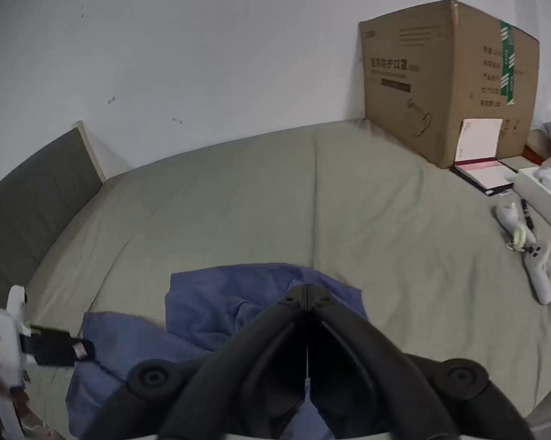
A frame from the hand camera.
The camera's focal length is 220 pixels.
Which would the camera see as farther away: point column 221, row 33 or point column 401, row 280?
point column 221, row 33
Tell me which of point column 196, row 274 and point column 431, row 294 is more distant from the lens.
point column 196, row 274
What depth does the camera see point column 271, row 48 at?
762 mm
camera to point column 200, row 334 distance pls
294 mm
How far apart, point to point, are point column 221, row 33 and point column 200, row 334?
1037 mm
